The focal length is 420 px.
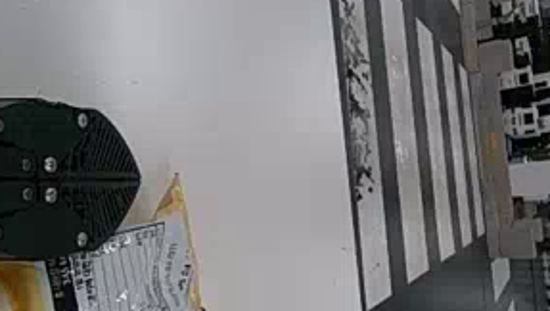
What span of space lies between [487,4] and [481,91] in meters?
2.11

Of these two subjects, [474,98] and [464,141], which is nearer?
[464,141]

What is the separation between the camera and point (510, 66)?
6043 millimetres

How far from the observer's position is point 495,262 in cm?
609.7

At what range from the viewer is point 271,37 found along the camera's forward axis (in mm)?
428

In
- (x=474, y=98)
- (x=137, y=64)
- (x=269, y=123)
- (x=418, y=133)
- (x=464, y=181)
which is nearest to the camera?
(x=137, y=64)

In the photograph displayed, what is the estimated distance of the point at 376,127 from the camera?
276.1 cm

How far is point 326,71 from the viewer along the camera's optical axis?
1.689 ft

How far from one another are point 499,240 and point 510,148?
3.56 meters

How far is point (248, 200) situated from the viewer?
361mm

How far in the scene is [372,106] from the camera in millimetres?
2740

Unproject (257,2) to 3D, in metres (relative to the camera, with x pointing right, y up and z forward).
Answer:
(-0.018, 0.150, 0.417)

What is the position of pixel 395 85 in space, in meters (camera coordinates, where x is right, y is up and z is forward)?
(0.905, 0.523, 3.191)

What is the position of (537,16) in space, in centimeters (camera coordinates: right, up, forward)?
(488.2, 258.2, 797.8)

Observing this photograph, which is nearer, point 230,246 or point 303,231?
point 230,246

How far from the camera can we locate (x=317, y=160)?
46.9cm

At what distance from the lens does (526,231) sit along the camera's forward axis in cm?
583.1

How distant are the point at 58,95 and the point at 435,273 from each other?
375.8 cm

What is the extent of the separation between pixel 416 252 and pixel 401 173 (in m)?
0.62

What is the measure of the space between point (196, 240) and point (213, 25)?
181 millimetres

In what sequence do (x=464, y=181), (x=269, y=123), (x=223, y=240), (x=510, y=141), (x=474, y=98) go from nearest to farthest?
(x=223, y=240) < (x=269, y=123) < (x=464, y=181) < (x=474, y=98) < (x=510, y=141)

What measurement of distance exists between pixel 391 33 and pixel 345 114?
1239 millimetres

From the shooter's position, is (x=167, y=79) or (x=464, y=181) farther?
(x=464, y=181)
